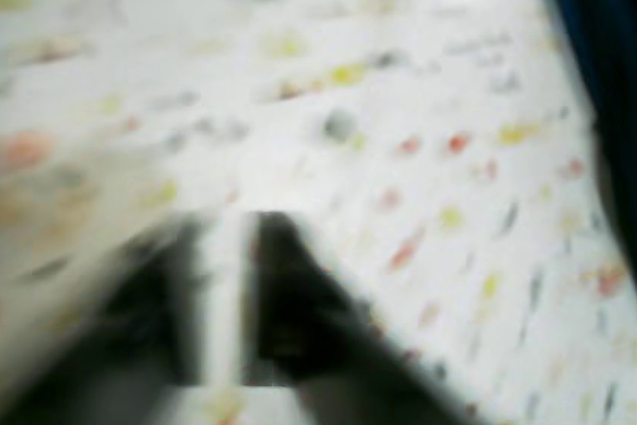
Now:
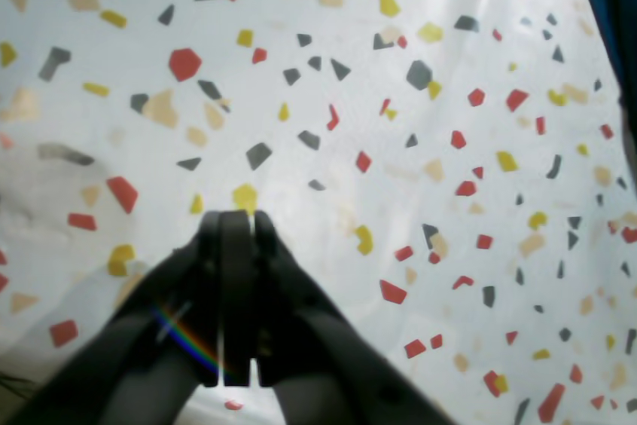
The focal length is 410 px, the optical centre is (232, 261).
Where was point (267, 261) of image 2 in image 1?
on the gripper
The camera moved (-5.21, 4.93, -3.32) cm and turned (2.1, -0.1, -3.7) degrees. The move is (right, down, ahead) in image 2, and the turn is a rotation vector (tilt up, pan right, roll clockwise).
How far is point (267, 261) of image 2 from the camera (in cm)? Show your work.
In image 1: it moves with the camera, so can't triangulate
Depth ≈ 9.9 cm
